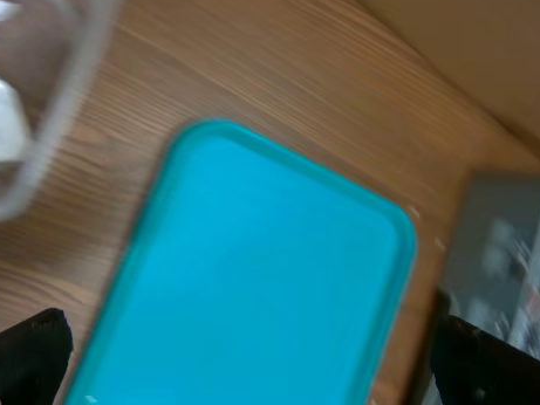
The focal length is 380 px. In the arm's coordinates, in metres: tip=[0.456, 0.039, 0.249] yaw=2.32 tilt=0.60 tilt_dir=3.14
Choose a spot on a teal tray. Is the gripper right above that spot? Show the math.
Teal tray: at (248, 311)
Spot straight below the gripper: (123, 225)
Error right in the picture ≈ 0.116 m
Error up in the picture ≈ -0.089 m
Picture right, in the arm's axes = (cos(yaw), sin(yaw)) = (cos(2.32), sin(2.32)) = (-0.681, 0.732)
Picture up, in the arm's axes = (-sin(yaw), cos(yaw)) = (-0.732, -0.681)
Move = error right · picture right + error up · picture up = 0.116 · (-0.681, 0.732) + (-0.089) · (-0.732, -0.681) = (-0.014, 0.146) m
Target = tip + move = (0.456, 0.039) + (-0.014, 0.146) = (0.442, 0.185) m
Length of the move = √((-0.014)² + 0.146²) = 0.147 m
Lined up (within 0.02 m)? 0.147 ≥ 0.02, so no
